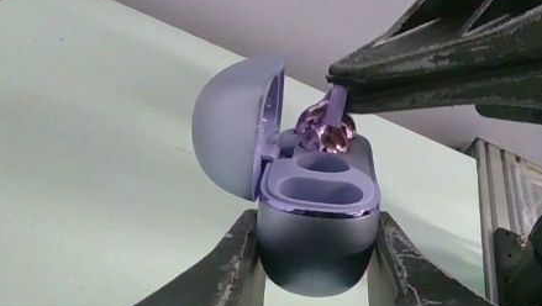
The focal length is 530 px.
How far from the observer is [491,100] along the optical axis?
0.14 metres

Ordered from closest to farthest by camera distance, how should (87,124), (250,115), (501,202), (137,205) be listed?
(250,115), (137,205), (87,124), (501,202)

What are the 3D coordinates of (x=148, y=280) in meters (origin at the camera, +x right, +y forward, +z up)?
(-0.108, 0.490, -0.115)

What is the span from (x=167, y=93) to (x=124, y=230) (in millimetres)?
231

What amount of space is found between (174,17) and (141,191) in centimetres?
40.1

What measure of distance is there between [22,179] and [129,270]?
0.465 feet

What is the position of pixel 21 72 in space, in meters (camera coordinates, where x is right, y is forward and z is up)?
(-0.286, 0.646, 0.094)

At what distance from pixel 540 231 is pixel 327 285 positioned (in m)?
0.54

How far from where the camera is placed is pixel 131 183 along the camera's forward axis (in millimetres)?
568

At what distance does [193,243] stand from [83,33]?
0.36m

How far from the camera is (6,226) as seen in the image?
0.49 m

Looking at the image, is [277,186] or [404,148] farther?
[404,148]

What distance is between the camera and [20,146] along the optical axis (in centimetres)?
56.4

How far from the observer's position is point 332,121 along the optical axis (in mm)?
142

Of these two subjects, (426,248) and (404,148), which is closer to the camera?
(426,248)

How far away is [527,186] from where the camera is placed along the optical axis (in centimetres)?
79.2

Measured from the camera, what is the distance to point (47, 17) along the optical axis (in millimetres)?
742

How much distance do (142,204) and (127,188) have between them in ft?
0.08

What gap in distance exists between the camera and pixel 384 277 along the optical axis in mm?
103

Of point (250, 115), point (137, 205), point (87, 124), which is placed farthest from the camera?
point (87, 124)

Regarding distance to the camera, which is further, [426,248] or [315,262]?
[426,248]

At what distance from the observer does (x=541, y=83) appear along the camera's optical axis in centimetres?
13.7

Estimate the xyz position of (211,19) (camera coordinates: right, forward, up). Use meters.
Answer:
(-0.092, 0.857, 0.212)
